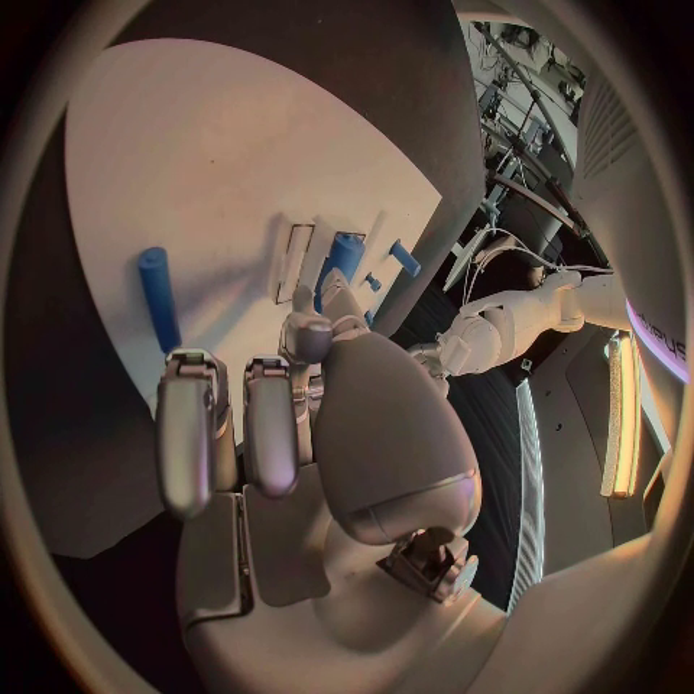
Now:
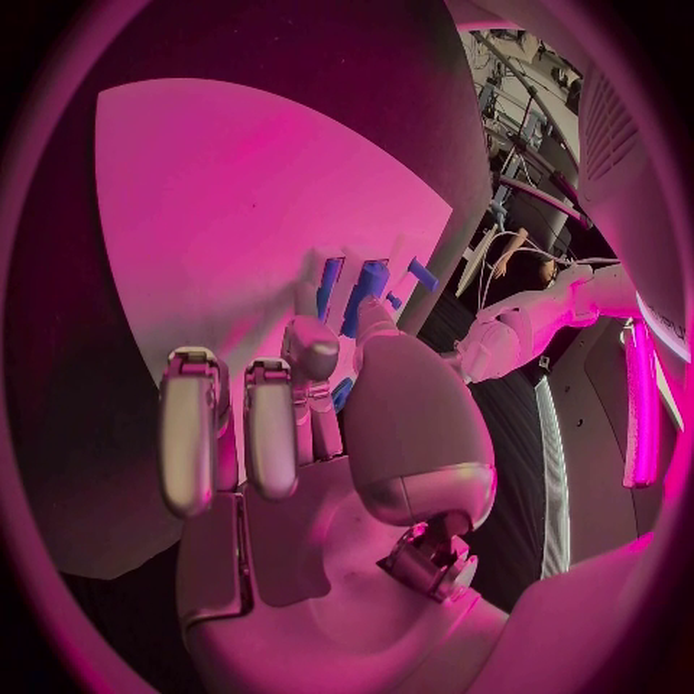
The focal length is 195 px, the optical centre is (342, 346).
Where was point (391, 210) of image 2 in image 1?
[371, 184]
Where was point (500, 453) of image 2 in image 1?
[480, 450]
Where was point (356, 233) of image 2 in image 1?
[330, 203]
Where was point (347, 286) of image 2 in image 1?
[318, 259]
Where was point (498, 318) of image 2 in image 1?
[481, 314]
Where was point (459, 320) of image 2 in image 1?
[442, 312]
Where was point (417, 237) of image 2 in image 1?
[401, 219]
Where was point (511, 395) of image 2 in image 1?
[491, 393]
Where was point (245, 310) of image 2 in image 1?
[205, 274]
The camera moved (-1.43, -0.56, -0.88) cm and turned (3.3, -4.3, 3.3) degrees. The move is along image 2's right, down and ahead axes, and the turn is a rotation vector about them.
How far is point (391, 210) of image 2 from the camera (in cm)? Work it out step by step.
Same point in image 1: (371, 184)
Lens distortion: too large to triangulate
Depth ≈ 15.8 cm
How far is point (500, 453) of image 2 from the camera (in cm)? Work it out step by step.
Same point in image 1: (480, 450)
Lens distortion: too large to triangulate
Depth ≈ 105.2 cm
